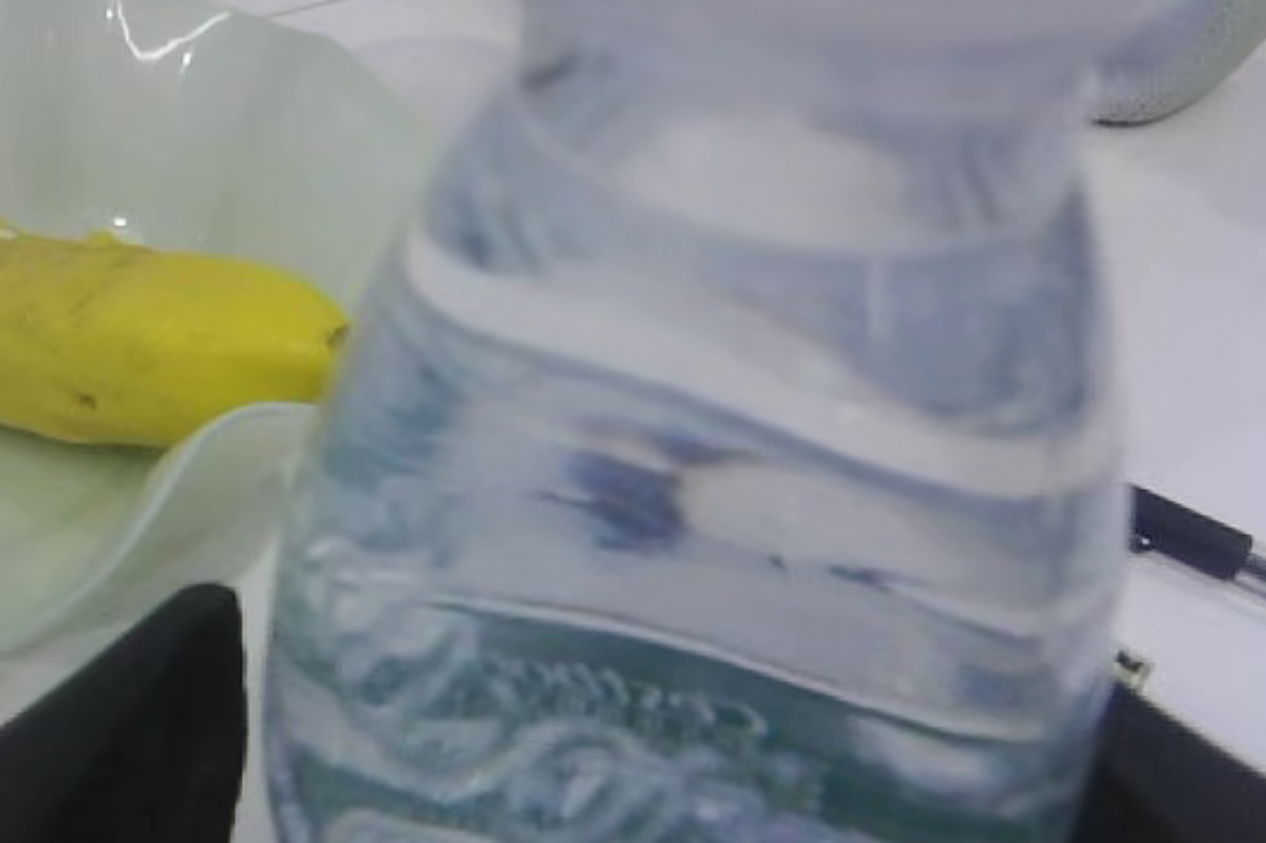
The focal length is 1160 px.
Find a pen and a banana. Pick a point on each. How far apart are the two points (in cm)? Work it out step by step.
Pen: pixel (1179, 533), depth ~ 24.6 cm
Banana: pixel (100, 338), depth ~ 21.2 cm
Offset across the image ~ 21.6 cm
Depth offset = 24.6 - 21.2 = 3.4 cm
Total distance = sqrt(offset across the image**2 + depth offset**2) = sqrt(21.6**2 + 3.4**2) = 21.9 cm
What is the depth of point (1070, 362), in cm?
30.2
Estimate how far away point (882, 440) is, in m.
0.271
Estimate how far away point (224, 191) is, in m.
0.295
